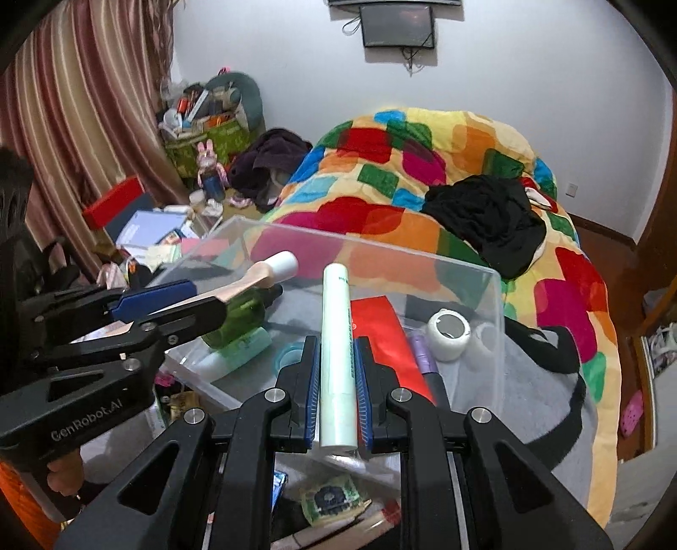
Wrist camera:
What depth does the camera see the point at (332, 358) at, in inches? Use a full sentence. The camera is separated from the point at (332, 358) by 4.3 in.
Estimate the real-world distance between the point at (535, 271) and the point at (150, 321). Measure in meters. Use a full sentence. The distance of the point at (535, 271) from the point at (150, 321) is about 0.577 m.
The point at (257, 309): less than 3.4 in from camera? no
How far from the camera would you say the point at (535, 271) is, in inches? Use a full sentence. Looking through the camera, the point at (535, 271) is about 16.0 in away.
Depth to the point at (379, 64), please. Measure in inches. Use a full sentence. The point at (379, 64) appears at a camera distance of 44.0 in.
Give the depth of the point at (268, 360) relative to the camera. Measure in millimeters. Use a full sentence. Looking through the camera, the point at (268, 360) is about 212 mm away.
